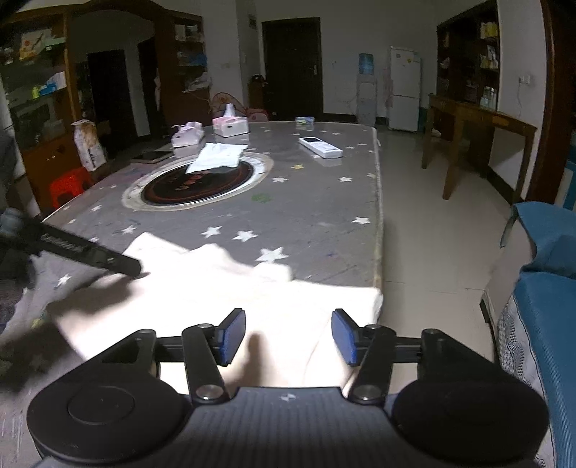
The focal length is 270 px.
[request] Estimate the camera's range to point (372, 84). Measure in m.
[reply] 3.77
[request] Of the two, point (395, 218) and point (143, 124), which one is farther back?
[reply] point (143, 124)
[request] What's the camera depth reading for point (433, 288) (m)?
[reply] 1.10
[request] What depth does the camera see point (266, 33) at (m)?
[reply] 3.63
